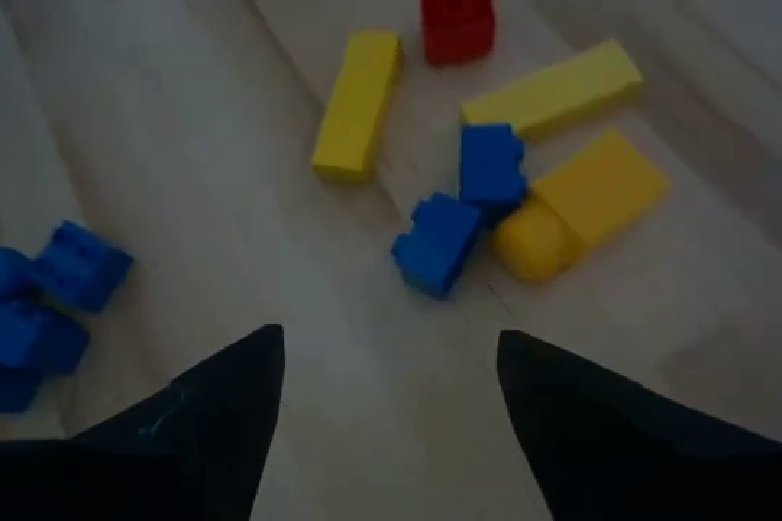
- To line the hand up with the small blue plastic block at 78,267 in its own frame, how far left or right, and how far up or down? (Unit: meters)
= left: 0.137, then down: 0.022
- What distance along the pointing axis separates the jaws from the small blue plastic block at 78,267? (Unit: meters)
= 0.106
